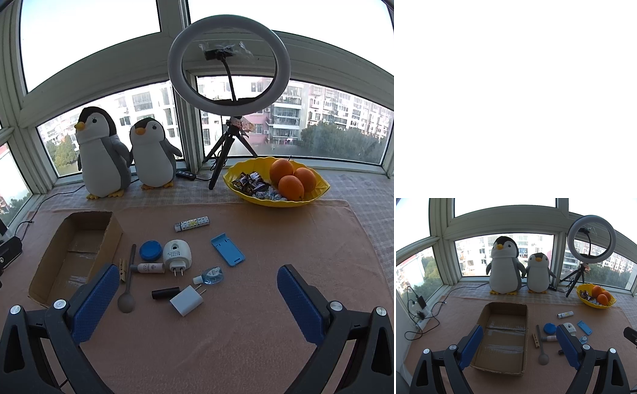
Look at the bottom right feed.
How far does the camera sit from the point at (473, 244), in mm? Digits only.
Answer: 567
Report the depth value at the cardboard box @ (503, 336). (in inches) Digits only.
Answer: 13.9
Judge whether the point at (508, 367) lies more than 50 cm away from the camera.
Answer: No
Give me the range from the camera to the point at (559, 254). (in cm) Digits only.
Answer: 48.6
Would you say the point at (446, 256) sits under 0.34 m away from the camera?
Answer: No
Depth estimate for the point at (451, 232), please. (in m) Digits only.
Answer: 0.446
